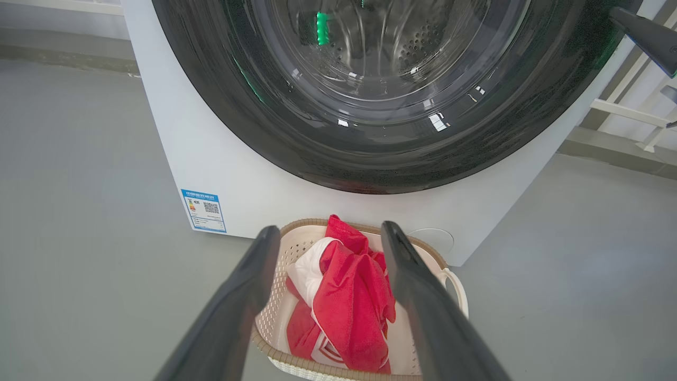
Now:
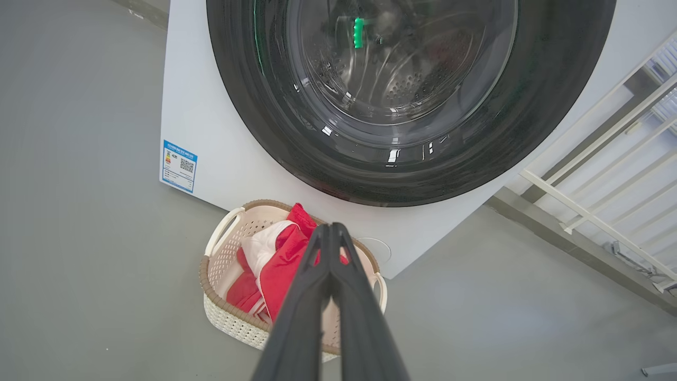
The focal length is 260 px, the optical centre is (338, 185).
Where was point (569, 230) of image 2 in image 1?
[650, 148]
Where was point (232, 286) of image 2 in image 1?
[290, 320]
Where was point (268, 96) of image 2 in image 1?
[263, 108]
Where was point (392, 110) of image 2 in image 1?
[411, 73]
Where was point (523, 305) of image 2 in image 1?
[625, 250]
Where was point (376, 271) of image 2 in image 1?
[443, 266]
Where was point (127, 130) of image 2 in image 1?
[152, 188]
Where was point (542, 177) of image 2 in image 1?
[600, 96]
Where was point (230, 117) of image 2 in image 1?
[233, 144]
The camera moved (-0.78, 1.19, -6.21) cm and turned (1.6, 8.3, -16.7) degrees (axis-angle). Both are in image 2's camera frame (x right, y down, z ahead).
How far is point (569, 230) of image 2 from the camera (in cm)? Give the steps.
Same point in image 1: (650, 148)
Lens distortion: too large to triangulate
Estimated depth ≈ 142.0 cm
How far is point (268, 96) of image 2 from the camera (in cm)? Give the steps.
Same point in image 1: (263, 108)
Lens distortion: small
Corrected for the turn = (263, 108) rotated by (-1.6, -8.3, 16.7) degrees = (247, 88)
Disparity in x = 247 - 268 = -21 px
Pixels from centre = 247 - 338 = -91 px
Depth = (focal length * move right - pixels from centre * move ahead) / disparity = (260 * (-0.78) - (-91) * (-6.21)) / (-21) = (-202.8 - 565.11) / (-21) = -767.91 / (-21) = 36.6 cm
